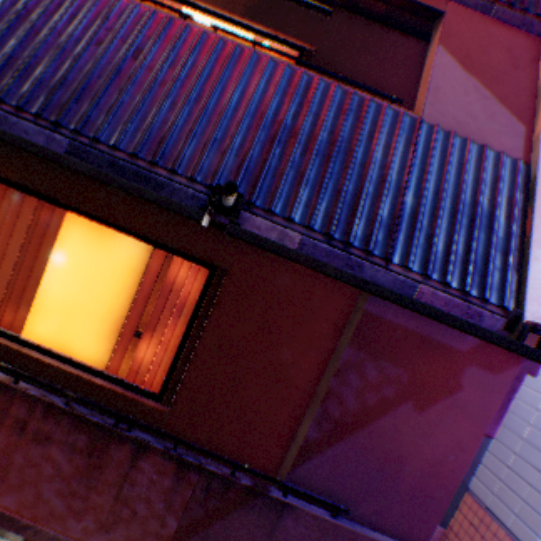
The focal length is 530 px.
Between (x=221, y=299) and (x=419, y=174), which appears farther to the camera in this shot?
(x=221, y=299)

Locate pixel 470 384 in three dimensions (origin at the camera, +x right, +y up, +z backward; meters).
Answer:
(1.55, -0.93, -4.56)

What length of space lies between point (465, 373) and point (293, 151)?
2283 millimetres

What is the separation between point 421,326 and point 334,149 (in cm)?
166

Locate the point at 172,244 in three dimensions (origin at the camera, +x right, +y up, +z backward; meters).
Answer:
(-1.04, 0.26, -5.44)

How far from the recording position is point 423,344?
4499mm

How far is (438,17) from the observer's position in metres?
6.35

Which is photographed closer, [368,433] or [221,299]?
[368,433]

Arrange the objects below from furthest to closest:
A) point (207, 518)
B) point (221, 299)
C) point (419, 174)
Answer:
point (221, 299) > point (419, 174) > point (207, 518)

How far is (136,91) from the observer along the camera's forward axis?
4.52 meters

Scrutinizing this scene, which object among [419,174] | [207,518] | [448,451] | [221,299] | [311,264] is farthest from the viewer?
[221,299]

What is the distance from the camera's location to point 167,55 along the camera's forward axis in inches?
188

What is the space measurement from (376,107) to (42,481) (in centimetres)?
446

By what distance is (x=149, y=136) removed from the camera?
4.32 metres

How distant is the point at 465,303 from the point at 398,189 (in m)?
1.10

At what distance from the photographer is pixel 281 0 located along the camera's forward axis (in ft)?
23.4

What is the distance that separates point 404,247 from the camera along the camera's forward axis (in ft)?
15.0

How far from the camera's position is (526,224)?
16.6 feet

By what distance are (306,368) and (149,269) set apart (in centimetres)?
199

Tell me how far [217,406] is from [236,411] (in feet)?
0.66

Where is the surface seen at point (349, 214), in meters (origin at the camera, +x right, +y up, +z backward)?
(0.60, 0.44, -4.56)

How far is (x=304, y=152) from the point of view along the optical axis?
4.74m

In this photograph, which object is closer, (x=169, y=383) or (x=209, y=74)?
(x=209, y=74)
